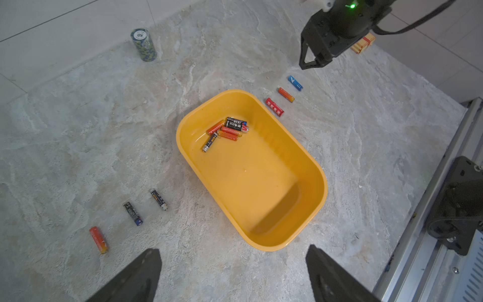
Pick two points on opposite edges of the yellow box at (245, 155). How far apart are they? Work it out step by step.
Physical span ≈ 24.2 cm
Opposite edges: (206, 102), (301, 229)
Span in pixels = √((301 − 206)² + (229 − 102)²) = 159 px
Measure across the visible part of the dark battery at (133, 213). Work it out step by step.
Physical span ≈ 4.3 cm
Opposite edges: (126, 202), (140, 224)
Span in pixels = √((140 − 126)² + (224 − 202)²) = 26 px
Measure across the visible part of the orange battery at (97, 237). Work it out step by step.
Physical span ≈ 4.2 cm
Opposite edges: (92, 227), (105, 252)
Span in pixels = √((105 − 92)² + (252 − 227)²) = 28 px
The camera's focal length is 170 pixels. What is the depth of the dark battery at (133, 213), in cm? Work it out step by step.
Depth = focal length × physical span / span in pixels = 170 × 4.3 / 26 = 28.1 cm
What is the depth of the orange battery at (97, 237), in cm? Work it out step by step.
Depth = focal length × physical span / span in pixels = 170 × 4.2 / 28 = 25.5 cm
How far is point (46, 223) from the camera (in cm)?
26.9
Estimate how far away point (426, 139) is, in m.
0.392
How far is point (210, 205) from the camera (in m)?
0.298
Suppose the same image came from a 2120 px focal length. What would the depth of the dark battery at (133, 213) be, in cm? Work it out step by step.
Depth = focal length × physical span / span in pixels = 2120 × 4.3 / 26 = 350.6 cm
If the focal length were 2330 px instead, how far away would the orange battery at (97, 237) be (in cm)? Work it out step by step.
Depth = focal length × physical span / span in pixels = 2330 × 4.2 / 28 = 349.5 cm
